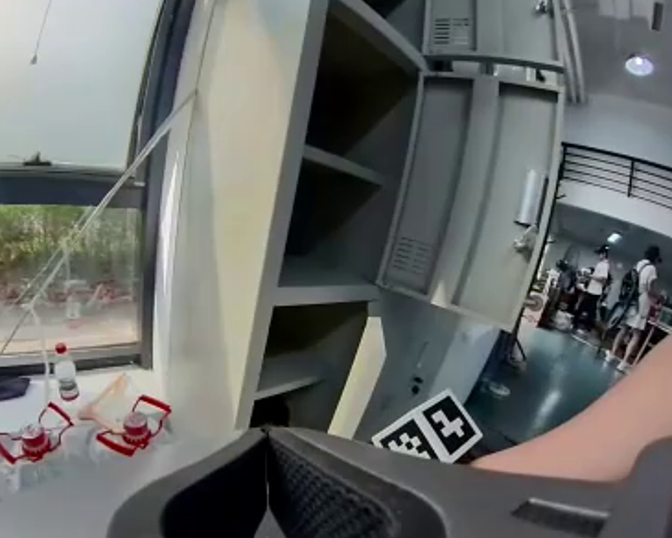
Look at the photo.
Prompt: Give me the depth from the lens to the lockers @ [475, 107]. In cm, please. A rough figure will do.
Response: 47

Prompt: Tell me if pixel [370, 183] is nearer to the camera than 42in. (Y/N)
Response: Y

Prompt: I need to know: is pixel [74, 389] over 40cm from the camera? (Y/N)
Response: Y

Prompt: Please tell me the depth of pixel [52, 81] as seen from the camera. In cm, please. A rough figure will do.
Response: 57

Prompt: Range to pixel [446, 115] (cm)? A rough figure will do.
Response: 50

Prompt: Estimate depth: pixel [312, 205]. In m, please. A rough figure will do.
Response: 0.72

